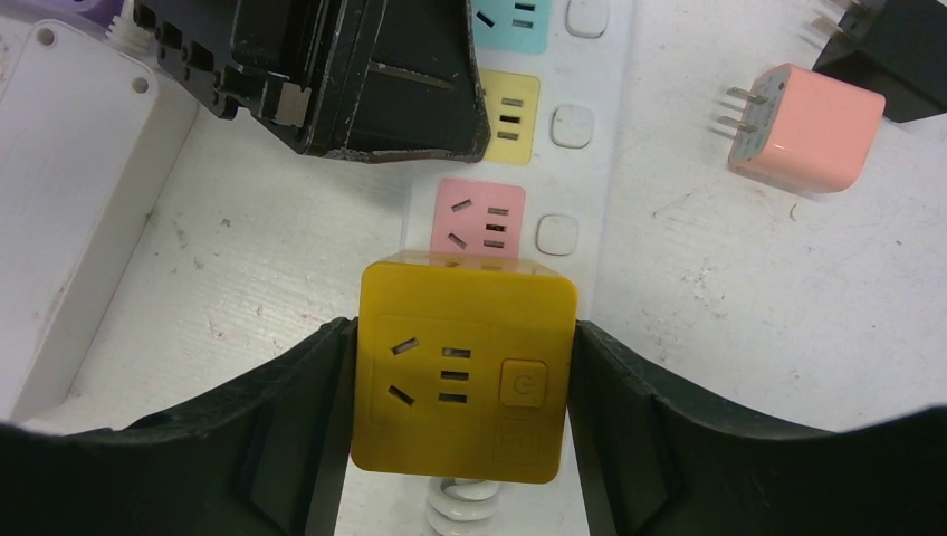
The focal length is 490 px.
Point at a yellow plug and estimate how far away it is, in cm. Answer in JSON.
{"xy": [465, 317], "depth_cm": 12.9}
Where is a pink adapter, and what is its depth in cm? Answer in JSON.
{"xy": [806, 125], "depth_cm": 19.2}
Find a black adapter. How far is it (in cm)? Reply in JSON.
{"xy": [886, 49], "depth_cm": 19.3}
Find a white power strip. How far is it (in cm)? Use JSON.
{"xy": [563, 178], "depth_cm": 18.9}
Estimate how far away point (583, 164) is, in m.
0.190
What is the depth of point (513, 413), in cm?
13.1
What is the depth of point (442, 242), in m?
0.187
